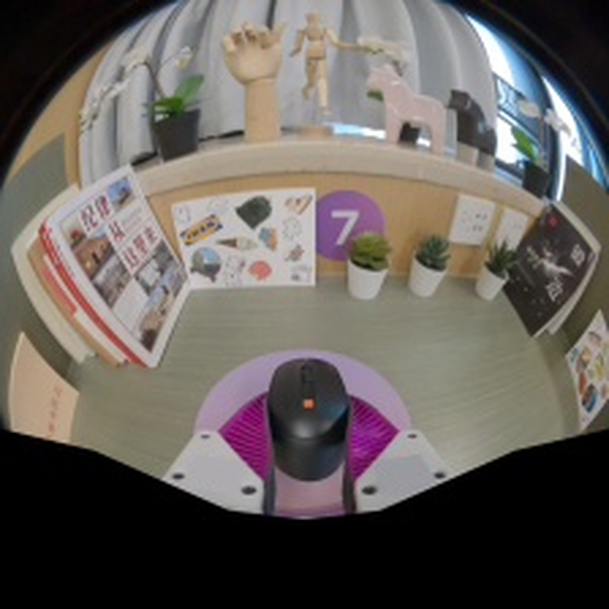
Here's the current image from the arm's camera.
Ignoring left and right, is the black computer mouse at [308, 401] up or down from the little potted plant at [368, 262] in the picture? Down.
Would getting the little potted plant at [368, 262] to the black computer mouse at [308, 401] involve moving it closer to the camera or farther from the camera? Closer.
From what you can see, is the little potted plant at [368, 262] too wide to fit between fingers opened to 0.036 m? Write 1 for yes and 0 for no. 1
